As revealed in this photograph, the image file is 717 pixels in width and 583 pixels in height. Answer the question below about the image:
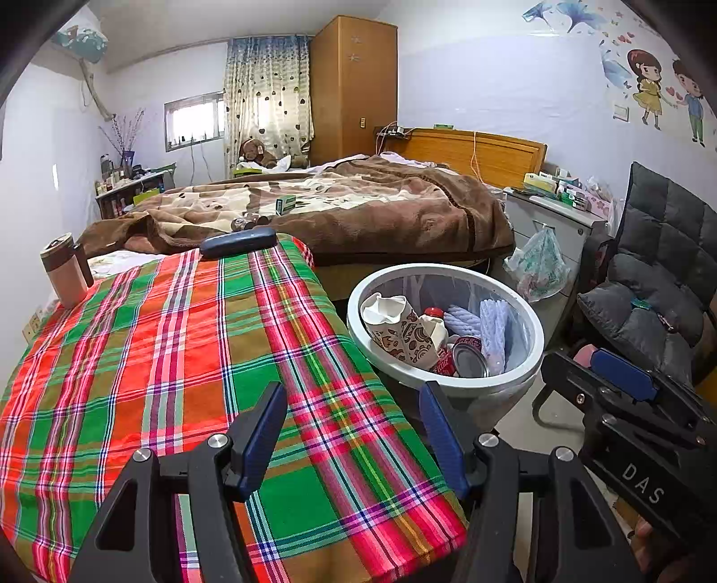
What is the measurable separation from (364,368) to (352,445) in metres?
0.076

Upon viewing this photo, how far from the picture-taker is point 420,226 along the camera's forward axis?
2.808 ft

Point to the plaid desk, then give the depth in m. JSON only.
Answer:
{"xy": [179, 359], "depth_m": 0.242}

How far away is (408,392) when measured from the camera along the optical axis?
0.797ft

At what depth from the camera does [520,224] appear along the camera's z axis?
2.927 feet

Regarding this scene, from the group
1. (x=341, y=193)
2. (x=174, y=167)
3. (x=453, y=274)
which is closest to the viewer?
(x=453, y=274)

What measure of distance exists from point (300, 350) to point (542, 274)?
36.83 inches

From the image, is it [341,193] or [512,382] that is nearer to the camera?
[512,382]

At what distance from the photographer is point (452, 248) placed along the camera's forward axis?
0.915 m

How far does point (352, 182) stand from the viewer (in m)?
1.360

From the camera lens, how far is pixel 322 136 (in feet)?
7.047

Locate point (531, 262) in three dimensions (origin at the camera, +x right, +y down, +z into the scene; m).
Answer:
(0.647, -0.193, 0.855)

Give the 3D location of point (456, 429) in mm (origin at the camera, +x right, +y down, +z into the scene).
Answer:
(33, 38, 82)

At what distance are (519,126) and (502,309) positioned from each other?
4.697 feet

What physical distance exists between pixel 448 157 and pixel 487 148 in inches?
12.64

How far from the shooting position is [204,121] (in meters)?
1.906

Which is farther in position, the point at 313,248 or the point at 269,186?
the point at 269,186

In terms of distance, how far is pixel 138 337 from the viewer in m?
0.264

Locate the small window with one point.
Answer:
(194,119)
